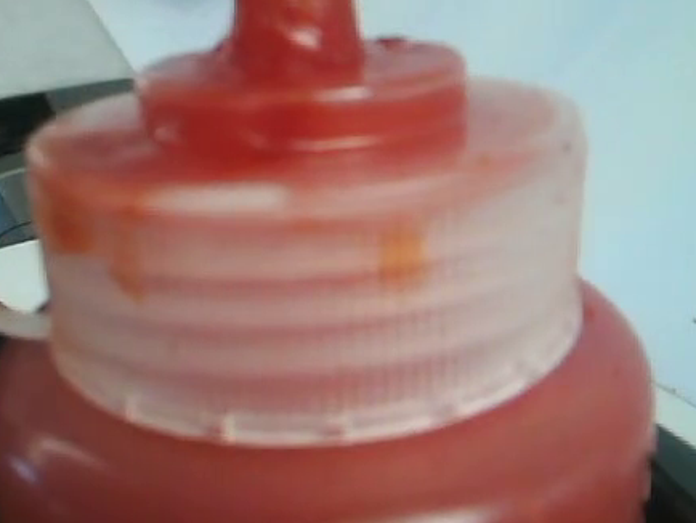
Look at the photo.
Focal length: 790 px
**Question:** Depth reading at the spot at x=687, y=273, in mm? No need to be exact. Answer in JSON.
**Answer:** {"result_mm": 489}

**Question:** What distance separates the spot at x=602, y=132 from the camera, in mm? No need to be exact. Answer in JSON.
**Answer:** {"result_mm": 504}

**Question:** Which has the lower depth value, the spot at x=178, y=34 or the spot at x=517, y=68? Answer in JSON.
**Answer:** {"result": "spot at x=517, y=68"}

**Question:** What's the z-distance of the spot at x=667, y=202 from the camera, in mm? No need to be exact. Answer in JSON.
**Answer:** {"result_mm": 483}

